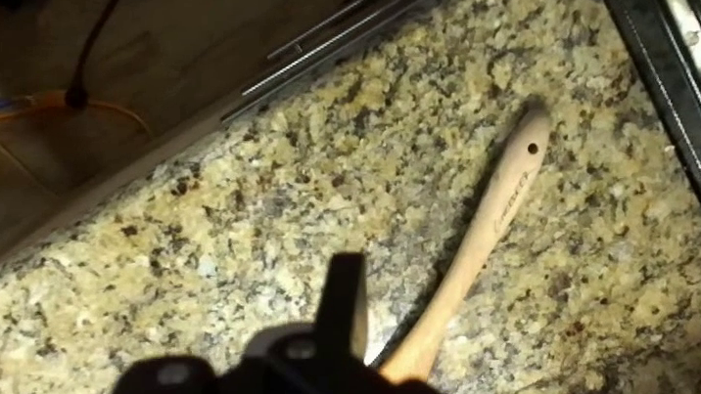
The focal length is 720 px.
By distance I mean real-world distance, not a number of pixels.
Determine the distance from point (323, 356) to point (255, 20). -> It comes to 45.6 in.
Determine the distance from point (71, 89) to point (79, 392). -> It comes to 35.5 in.
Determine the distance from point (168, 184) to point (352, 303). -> It comes to 11.3 in.
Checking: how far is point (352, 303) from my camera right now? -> Roughly 5.2 in.
